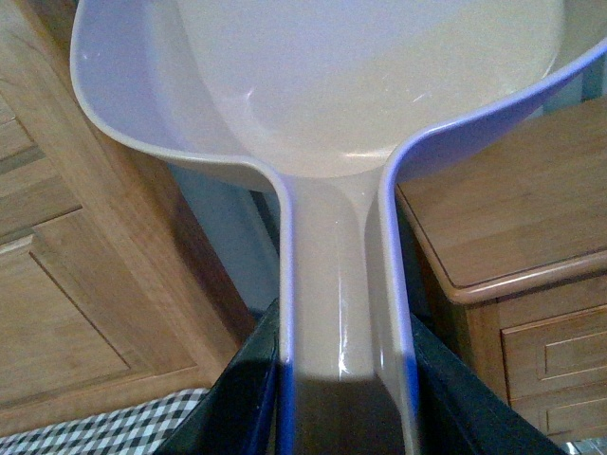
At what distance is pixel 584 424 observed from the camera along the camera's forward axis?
0.576 meters

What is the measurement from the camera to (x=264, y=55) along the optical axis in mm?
191

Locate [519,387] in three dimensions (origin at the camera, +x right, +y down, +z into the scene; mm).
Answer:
(302, 216, 524)

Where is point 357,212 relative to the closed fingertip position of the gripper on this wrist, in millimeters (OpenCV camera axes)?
(6, -27, 3)

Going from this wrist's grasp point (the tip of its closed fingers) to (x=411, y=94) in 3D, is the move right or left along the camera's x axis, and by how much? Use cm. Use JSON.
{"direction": "right", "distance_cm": 4.0}

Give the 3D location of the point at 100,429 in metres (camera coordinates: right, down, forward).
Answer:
(-0.249, 0.242, 0.460)

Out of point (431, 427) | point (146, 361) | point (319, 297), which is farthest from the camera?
point (146, 361)

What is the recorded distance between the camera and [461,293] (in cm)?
42.8

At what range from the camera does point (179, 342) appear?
0.414 m

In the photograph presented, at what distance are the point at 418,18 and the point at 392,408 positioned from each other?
6.52 inches

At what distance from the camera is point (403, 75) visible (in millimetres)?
172

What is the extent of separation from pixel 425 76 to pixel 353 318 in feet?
0.418

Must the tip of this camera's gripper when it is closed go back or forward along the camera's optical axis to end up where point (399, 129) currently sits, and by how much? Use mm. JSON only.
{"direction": "forward", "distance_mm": 65}

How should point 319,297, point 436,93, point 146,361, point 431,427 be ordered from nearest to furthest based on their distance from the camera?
1. point 431,427
2. point 319,297
3. point 436,93
4. point 146,361

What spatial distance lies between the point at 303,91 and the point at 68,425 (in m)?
0.536

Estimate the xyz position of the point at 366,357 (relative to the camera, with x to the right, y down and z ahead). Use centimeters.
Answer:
(1.4, 2.8, 8.6)

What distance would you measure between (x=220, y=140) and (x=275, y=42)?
57mm

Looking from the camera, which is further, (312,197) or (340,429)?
(312,197)

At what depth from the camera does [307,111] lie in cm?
18.2

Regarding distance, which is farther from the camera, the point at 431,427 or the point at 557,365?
the point at 557,365

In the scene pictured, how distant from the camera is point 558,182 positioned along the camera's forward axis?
0.533 m

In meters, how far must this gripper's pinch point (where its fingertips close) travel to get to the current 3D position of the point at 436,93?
0.116

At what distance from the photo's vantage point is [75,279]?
388 millimetres

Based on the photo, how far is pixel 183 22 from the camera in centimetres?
20.3

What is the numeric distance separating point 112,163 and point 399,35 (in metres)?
0.250

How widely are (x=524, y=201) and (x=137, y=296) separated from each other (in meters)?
0.507
